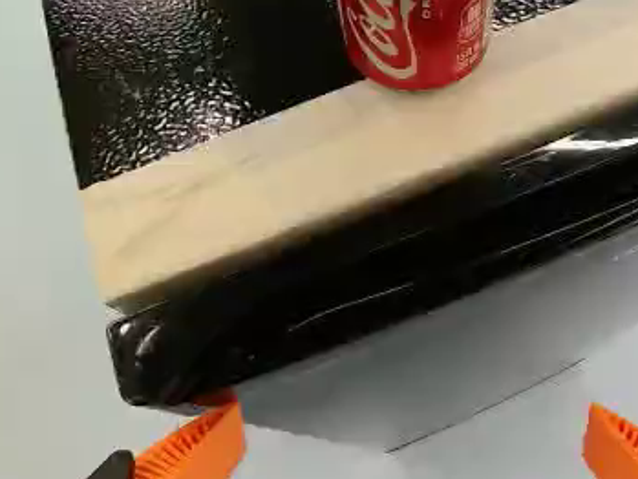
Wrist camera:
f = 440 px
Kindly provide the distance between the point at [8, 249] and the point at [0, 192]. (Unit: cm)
18.2 centimeters.
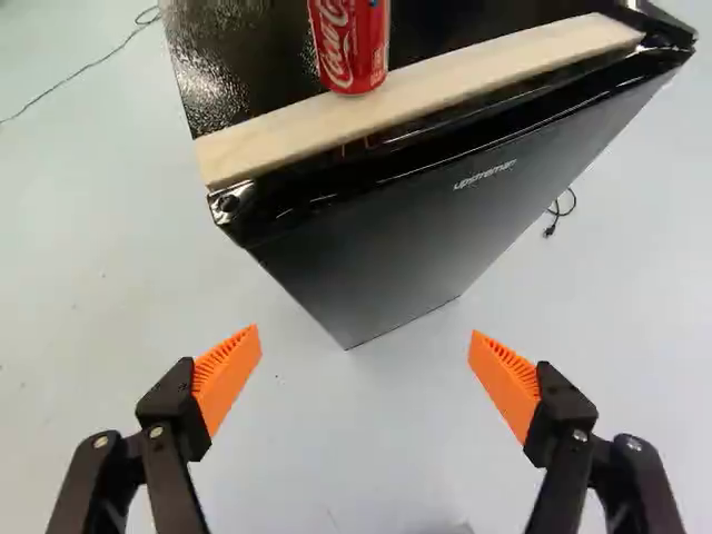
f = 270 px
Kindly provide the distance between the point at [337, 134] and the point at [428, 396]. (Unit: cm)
84.0 centimeters.
